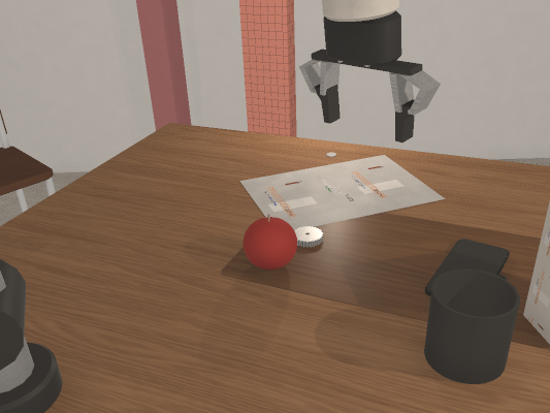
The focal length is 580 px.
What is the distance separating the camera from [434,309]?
0.590 metres

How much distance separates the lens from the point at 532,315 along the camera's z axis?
26.34 inches

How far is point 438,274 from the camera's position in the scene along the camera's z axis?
0.760 metres

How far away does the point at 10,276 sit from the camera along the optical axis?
570 millimetres

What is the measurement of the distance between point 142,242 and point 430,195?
48.2 centimetres

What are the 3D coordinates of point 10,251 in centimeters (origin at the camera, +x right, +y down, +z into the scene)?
(-40.1, 6.8, 87.3)

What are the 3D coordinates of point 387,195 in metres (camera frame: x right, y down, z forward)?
(0.192, -0.018, 0.986)

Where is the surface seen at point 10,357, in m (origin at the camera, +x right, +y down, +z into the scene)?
(-0.248, 0.142, 0.535)

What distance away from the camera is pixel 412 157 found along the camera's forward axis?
3.706ft

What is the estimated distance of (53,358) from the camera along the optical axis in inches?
23.88

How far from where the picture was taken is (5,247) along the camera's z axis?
0.885 m

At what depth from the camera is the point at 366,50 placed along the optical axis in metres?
0.538

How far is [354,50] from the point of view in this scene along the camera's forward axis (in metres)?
0.549

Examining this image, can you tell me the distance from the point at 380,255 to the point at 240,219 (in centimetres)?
24.0
